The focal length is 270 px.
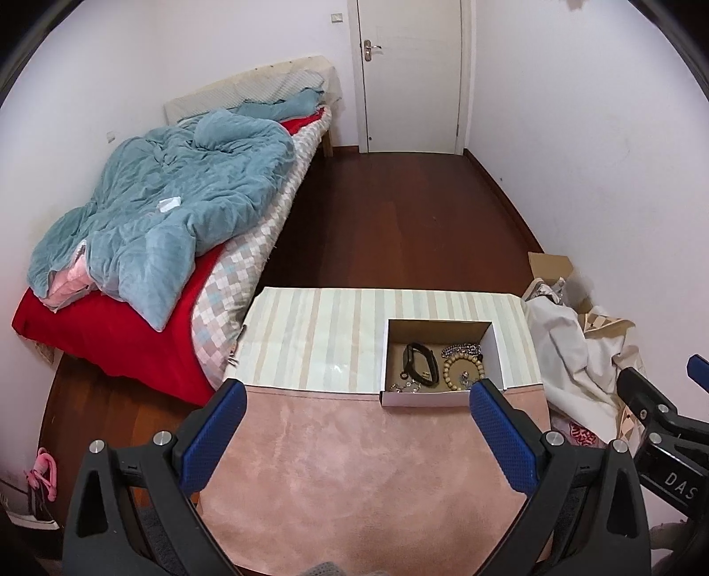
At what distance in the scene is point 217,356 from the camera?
50.6cm

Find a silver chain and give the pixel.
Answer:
(406, 386)

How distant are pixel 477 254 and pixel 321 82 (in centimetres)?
171.6

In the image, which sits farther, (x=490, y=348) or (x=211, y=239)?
(x=211, y=239)

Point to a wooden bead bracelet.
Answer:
(457, 372)

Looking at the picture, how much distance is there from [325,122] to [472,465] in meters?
1.938

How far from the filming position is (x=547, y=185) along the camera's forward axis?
1005 millimetres

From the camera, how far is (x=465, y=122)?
184.5 cm

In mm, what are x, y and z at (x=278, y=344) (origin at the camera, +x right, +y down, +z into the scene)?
(-145, 80, 487)

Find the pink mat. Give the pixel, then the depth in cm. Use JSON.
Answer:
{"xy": [355, 465], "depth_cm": 34.6}

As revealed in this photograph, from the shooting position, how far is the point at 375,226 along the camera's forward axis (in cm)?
142.8

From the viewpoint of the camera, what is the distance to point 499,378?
35.2 cm

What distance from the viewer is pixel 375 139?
207.9 cm

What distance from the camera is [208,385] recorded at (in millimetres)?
548

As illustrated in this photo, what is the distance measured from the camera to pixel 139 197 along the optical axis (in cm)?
81.0

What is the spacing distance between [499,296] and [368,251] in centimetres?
84.3

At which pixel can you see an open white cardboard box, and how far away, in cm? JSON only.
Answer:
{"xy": [426, 399], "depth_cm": 36.1}

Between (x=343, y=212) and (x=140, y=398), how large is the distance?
1460 millimetres

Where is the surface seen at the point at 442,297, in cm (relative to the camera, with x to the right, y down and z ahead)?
(17.4, -0.8, 53.3)

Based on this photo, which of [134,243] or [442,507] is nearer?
[442,507]

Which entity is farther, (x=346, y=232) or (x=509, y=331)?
(x=346, y=232)

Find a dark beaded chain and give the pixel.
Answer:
(463, 350)

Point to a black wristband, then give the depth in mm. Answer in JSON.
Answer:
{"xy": [419, 361], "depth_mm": 447}
